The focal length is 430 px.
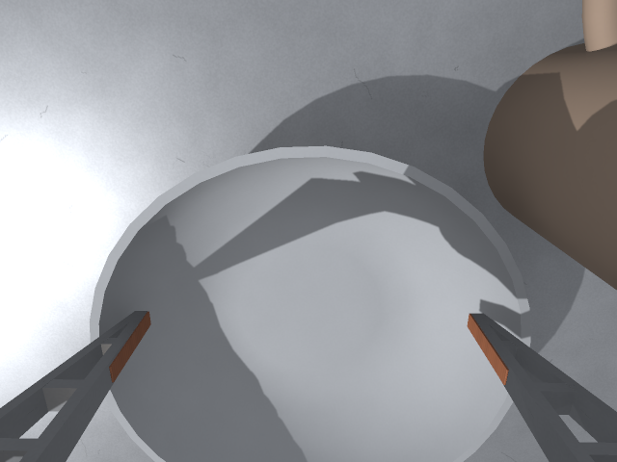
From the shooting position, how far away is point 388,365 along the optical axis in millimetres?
180

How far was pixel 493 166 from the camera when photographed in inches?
5.77

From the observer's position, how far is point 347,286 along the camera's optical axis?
0.551 ft

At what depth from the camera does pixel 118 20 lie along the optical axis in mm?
137

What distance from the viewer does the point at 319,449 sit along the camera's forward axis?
0.180 meters

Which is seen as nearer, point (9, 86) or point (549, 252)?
point (9, 86)

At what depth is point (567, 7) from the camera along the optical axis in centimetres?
13.7

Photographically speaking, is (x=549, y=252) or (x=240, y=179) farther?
(x=549, y=252)

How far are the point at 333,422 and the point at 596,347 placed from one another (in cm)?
11.8

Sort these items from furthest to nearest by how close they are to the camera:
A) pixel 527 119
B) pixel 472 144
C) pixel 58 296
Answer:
pixel 58 296, pixel 472 144, pixel 527 119

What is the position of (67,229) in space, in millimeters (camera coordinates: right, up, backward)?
(-93, 1, -163)

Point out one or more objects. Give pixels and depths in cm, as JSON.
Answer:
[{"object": "bowl", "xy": [309, 314], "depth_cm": 17.2}]

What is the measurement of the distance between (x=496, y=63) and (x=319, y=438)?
0.529ft

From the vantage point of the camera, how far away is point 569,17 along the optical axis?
0.451 ft

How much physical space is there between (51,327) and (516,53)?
0.207m

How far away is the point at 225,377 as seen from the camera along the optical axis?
0.587ft

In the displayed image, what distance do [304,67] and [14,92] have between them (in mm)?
99

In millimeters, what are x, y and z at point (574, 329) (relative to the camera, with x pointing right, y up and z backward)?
(113, -42, -180)
